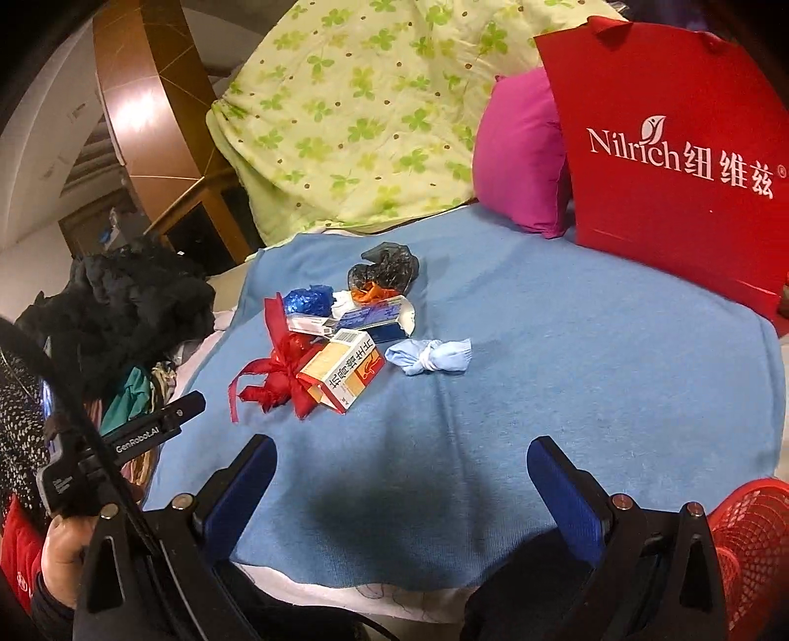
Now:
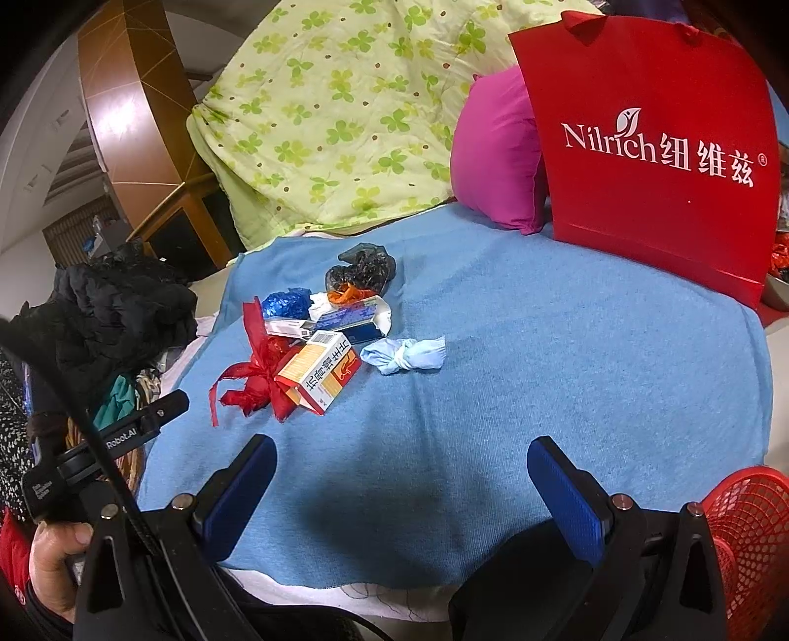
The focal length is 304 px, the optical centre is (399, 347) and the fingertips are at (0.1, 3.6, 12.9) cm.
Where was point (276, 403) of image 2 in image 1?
[297, 400]
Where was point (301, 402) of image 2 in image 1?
[322, 400]
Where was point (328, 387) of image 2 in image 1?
[351, 386]
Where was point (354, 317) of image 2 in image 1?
[378, 316]
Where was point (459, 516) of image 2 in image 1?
[482, 520]
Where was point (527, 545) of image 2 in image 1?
[543, 548]
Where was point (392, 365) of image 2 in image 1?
[417, 365]
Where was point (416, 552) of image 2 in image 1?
[437, 555]
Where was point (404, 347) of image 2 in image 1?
[430, 348]
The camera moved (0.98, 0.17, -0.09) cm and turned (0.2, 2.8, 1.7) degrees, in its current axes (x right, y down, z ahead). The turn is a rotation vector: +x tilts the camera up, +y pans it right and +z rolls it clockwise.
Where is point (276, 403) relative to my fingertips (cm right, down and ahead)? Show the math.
Match in image 1: (297, 400)
Lens distortion: small
Without the rotation = (297, 400) rotated by (-0.2, -2.8, -1.7) degrees = (282, 405)
Disparity in x = 282 - 276 = 6 px, too small to triangulate
Estimated depth: about 31.3 cm
Right of the camera: about -13.5 cm
Down from the camera: about 6.2 cm
Offset = (right, down, depth) - fingertips = (-13.5, 6.2, 31.3) - (0.1, 3.6, 12.9) = (-13.6, 2.6, 18.4) cm
Between the fingers? no
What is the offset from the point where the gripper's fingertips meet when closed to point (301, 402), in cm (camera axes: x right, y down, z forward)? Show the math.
Match in image 1: (322, 400)
Lens distortion: small
Without the rotation = (322, 400) rotated by (-0.2, -2.8, -1.7) degrees = (308, 404)
Disparity in x = 308 - 301 = 7 px, too small to triangulate
Estimated depth: about 31.3 cm
Right of the camera: about -10.5 cm
Down from the camera: about 5.9 cm
Offset = (right, down, depth) - fingertips = (-10.5, 5.9, 31.3) - (0.1, 3.6, 12.9) = (-10.6, 2.3, 18.4) cm
Between the fingers? no
